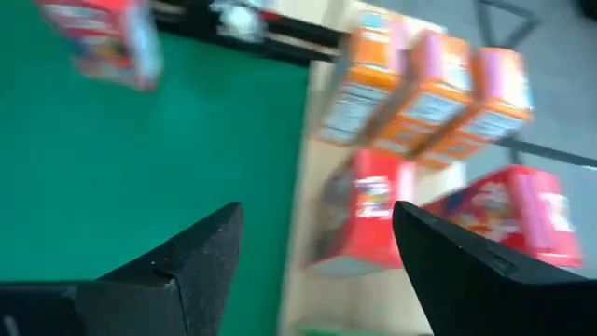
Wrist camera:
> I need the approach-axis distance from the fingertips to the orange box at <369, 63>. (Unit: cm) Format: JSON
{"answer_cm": 15.4}
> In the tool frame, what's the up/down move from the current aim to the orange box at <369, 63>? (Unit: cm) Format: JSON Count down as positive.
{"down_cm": -4.7}
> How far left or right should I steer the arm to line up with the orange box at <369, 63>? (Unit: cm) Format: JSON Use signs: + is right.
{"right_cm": 4.6}
